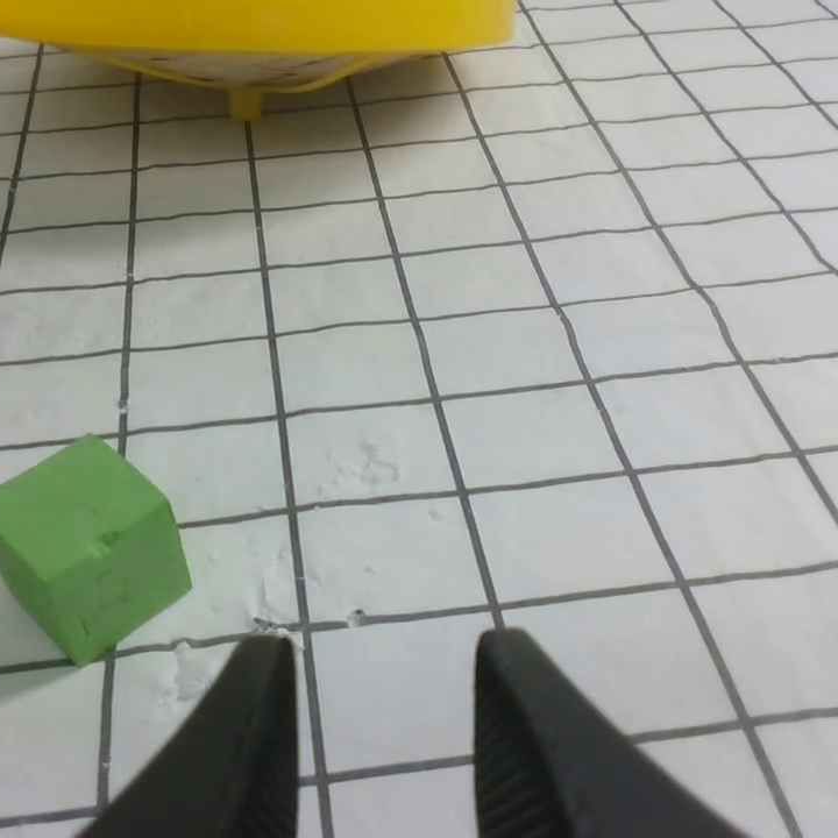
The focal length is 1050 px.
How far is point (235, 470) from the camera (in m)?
0.304
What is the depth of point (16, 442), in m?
0.318
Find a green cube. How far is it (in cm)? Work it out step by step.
Pixel: (76, 522)
Endpoints: (32, 467), (143, 622)
Span in pixels = √((143 - 32)² + (622 - 467)²) = 191 px
Physical span ≈ 4.7 cm
Depth = focal length · physical span / span in pixels = 1050 · 4.7 / 191 = 25.8 cm
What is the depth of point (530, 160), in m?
0.421
